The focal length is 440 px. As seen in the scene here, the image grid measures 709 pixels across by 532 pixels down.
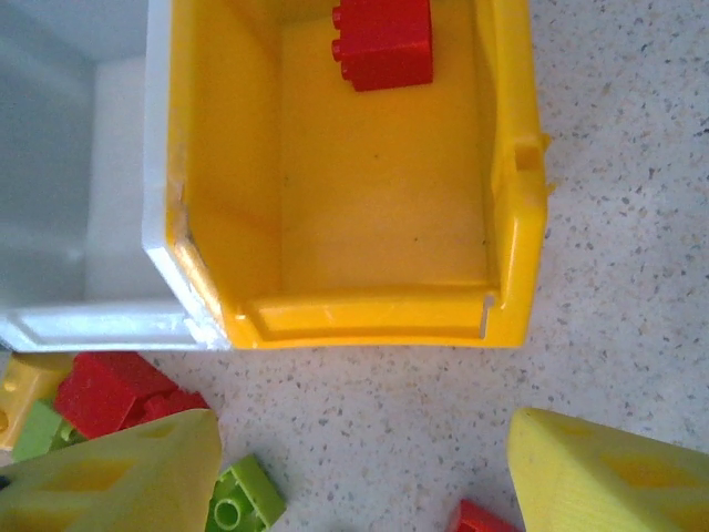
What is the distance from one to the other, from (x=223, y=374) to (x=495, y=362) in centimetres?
13.5

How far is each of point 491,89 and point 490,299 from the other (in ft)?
0.24

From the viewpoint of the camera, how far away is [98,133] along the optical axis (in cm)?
25.4

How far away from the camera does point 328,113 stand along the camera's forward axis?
0.22 m

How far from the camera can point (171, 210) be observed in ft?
0.48

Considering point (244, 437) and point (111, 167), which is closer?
point (244, 437)

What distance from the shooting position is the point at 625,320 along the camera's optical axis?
0.597 ft

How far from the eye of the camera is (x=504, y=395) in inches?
7.49

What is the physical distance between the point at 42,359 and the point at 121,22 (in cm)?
18.1

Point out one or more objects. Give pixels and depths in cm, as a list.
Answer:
- white bin (89, 166): 25.1 cm
- red lego (386, 43): 18.5 cm
- yellow bin (376, 188): 21.0 cm
- green brick (244, 504): 19.3 cm

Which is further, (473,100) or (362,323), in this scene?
(473,100)

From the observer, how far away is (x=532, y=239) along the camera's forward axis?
127 mm

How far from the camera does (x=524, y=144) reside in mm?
124

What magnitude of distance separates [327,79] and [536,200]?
143 millimetres

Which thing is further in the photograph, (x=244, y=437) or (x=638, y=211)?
(x=244, y=437)

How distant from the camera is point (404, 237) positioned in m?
0.20

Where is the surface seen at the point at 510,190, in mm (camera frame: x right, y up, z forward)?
(45, 23, 125)

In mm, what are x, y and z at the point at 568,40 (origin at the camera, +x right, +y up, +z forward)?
(98, 106, 199)
